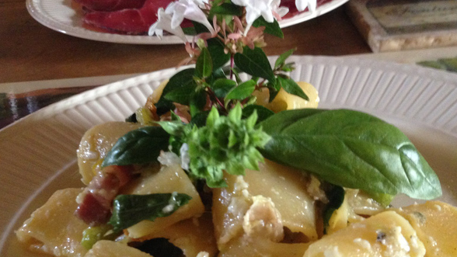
Question: Can the hand, opened 30 millimeters, get around the diced bacon piece?
A. No B. Yes
Answer: B

Question: Measure longest side of the diced bacon piece.
A. 15 millimeters B. 28 millimeters C. 52 millimeters D. 99 millimeters
Answer: B

Question: how far away is the diced bacon piece from the camera in this shot
A. 249 millimeters B. 445 millimeters
Answer: A

